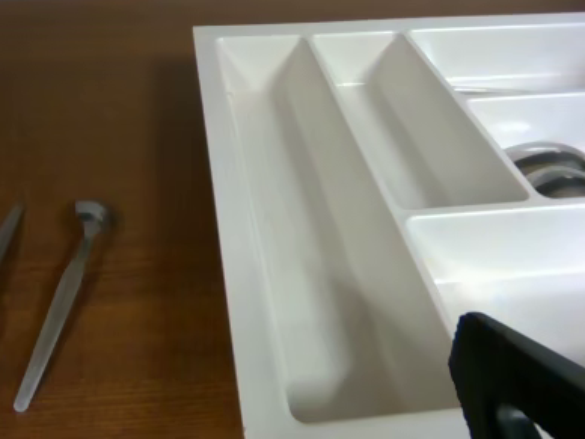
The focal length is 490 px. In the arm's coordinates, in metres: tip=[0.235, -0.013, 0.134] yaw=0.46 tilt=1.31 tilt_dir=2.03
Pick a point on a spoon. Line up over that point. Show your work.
Spoon: at (532, 154)
Going straight down, the gripper lands: below the picture
Error right in the picture ≈ 0.224 m
Error up in the picture ≈ 0.222 m
Picture right, in the arm's axes = (cos(yaw), sin(yaw)) = (cos(0.46), sin(0.46)) = (0.896, 0.444)
Picture up, in the arm's axes = (-sin(yaw), cos(yaw)) = (-0.444, 0.896)
Move = error right × picture right + error up × picture up = 0.224 × (0.896, 0.444) + 0.222 × (-0.444, 0.896) = (0.102, 0.298) m
Goal = tip + move = (0.235, -0.013) + (0.102, 0.298) = (0.337, 0.285) m
Length of the move = √(0.102² + 0.298²) = 0.315 m
Already lined up (within 0.02 m)? 0.315 ≥ 0.02, so no
